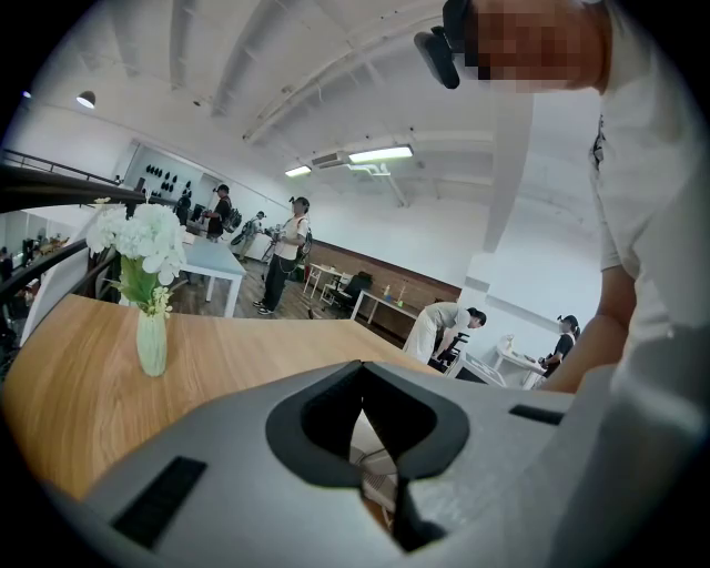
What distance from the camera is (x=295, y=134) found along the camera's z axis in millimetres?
3015

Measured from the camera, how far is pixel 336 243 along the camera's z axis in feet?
14.792

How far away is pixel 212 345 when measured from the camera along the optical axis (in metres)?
0.321

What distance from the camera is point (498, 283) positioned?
2.259m

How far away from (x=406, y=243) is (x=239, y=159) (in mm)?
5302

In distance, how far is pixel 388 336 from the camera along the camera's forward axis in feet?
10.674

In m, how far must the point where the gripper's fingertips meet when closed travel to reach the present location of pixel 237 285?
1.210

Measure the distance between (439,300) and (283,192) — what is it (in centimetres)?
557.6

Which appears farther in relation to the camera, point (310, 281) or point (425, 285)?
point (310, 281)

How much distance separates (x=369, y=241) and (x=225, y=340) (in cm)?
378.7

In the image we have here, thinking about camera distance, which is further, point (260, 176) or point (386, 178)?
point (260, 176)

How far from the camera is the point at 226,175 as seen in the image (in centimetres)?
362.7

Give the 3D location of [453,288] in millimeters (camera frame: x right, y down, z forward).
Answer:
(1755, 159, 2833)

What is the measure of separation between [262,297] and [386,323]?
2.478 metres

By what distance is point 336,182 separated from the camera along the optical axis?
4.314 meters

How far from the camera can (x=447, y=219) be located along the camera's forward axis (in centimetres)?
297.3

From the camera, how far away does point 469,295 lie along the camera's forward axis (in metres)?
2.459

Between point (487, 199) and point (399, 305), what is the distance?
2.553 m

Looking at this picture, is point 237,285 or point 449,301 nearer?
point 237,285

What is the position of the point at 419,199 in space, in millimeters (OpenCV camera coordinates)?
(1358, -1782, 3328)

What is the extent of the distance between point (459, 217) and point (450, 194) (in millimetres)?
509

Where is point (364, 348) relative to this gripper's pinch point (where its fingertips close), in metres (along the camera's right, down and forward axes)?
(0.020, 0.238, 0.569)

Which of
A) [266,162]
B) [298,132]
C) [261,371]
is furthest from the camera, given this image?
[266,162]

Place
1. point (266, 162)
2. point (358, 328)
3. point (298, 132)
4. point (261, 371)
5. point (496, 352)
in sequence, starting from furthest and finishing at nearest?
1. point (266, 162)
2. point (298, 132)
3. point (496, 352)
4. point (358, 328)
5. point (261, 371)

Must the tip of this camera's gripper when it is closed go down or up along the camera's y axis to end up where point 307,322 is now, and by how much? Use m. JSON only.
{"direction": "down", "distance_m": 0.135}

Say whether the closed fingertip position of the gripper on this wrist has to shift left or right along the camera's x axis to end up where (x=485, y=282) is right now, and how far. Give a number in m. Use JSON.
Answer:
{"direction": "right", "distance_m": 1.994}

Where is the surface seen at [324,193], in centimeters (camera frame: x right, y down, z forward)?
(-108.4, -283.8, 504.4)
